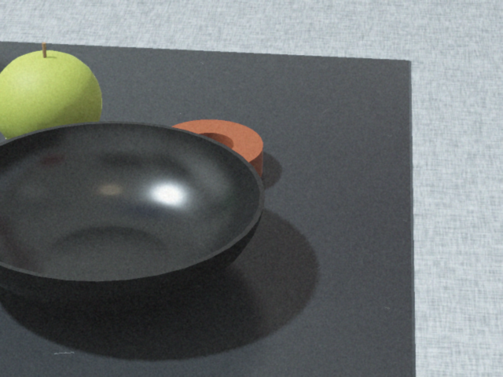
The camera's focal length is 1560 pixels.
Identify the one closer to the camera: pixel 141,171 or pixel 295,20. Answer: Pixel 141,171
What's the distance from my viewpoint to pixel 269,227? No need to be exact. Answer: 95 cm
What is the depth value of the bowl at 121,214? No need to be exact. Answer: 95 cm
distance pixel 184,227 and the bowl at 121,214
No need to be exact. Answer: 4 cm
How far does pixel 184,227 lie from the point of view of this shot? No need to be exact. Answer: 94 cm
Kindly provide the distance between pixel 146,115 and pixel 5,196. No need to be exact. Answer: 17 cm
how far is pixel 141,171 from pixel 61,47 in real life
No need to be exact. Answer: 24 cm
